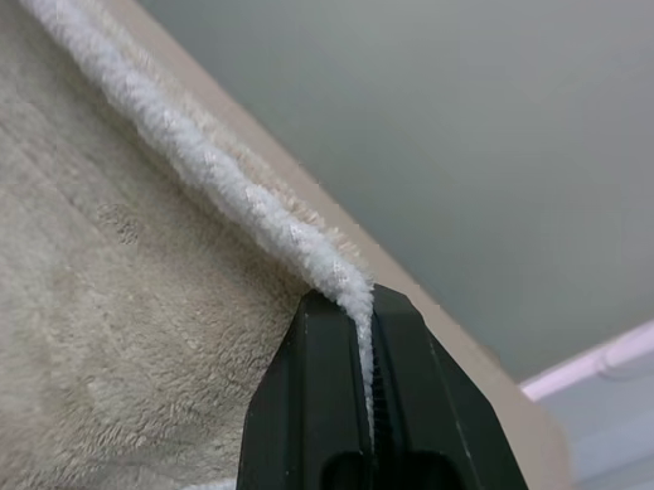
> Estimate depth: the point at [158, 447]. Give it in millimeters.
Roughly 99 mm.
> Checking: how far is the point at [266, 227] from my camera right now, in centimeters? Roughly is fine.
Roughly 8 cm.
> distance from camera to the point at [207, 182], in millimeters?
Roughly 77 mm.
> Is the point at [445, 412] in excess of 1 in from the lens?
Yes.
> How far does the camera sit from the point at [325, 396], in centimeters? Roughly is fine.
Roughly 7 cm.
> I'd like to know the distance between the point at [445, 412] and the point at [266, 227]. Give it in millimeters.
Roughly 38 mm.
